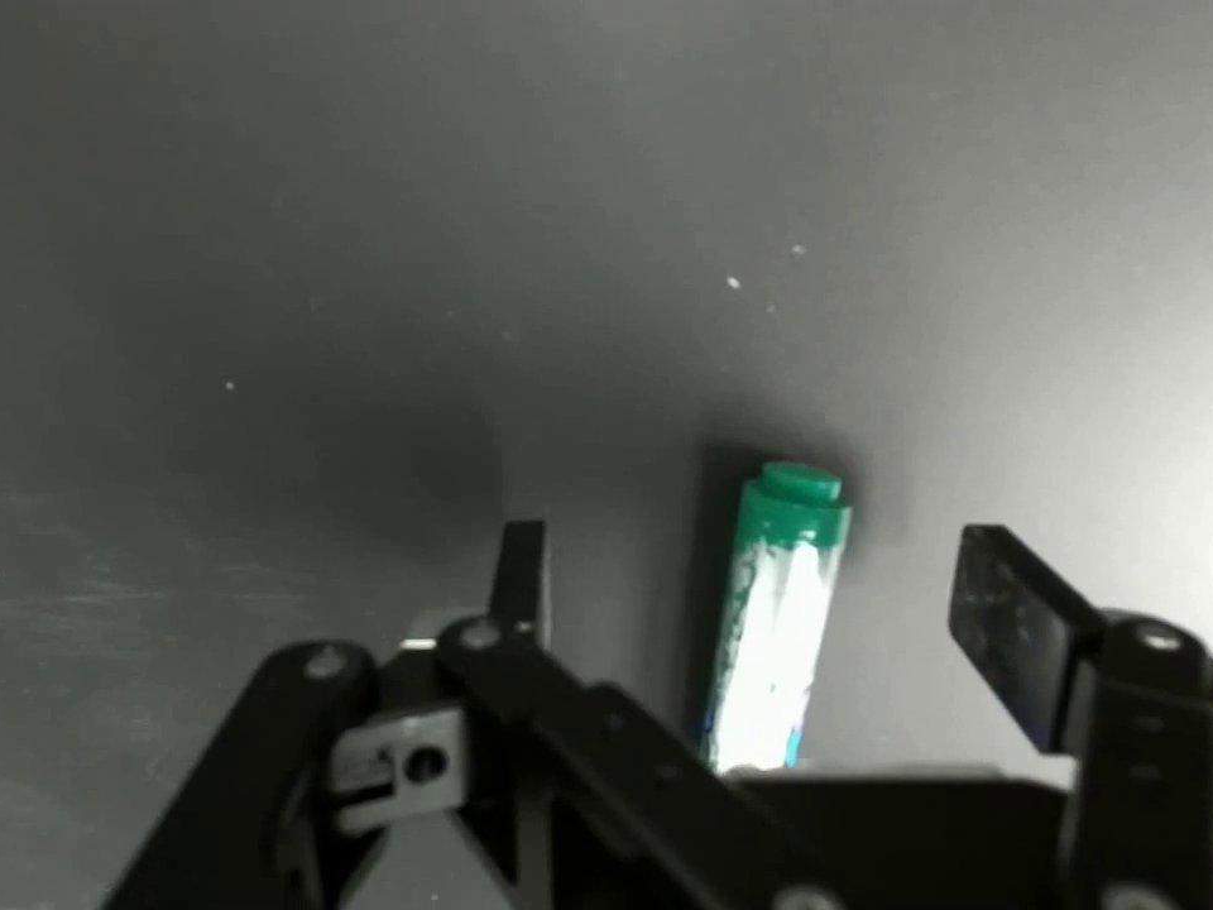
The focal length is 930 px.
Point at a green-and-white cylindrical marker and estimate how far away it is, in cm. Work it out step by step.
Position in the image: (778, 607)
Edge pixels: (722, 611), (823, 628)
Size in pixels = √((823 − 722)² + (628 − 611)²) = 102 px
Physical size ≈ 1.8 cm
Depth = focal length × physical size ÷ size in pixels = 930 × 1.8 ÷ 102 = 16.4 cm
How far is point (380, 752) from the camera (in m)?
0.111
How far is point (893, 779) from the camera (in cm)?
9.6
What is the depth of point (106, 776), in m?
0.193
